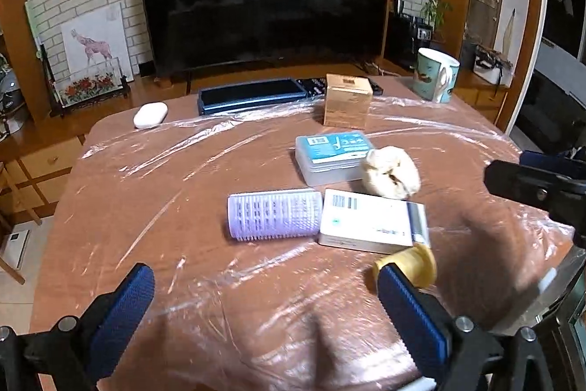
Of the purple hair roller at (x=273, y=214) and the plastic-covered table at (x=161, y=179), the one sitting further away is the plastic-covered table.
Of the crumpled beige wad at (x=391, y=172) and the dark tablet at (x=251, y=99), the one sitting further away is the dark tablet.
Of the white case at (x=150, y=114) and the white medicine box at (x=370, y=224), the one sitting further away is the white case.
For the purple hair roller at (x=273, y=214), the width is 3.7 cm.
